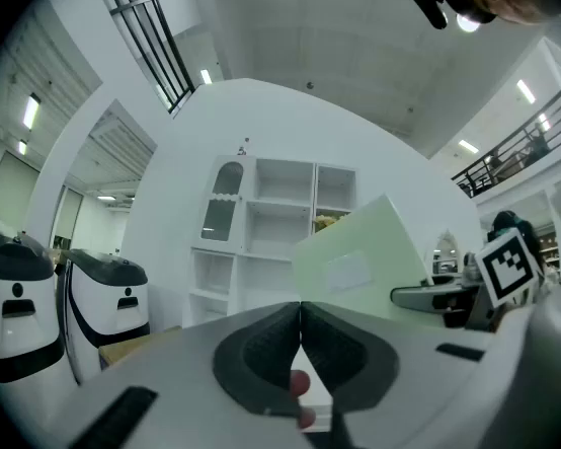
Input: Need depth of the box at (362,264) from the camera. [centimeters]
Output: 21.7 centimeters
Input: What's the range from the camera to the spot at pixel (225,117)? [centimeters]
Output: 151.8 centimeters
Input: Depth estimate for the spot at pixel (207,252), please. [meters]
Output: 0.847 meters
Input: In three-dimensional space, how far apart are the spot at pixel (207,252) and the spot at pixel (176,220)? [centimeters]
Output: 62.9 centimeters
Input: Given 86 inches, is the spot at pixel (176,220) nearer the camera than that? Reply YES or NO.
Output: YES
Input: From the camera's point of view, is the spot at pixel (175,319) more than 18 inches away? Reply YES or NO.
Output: YES
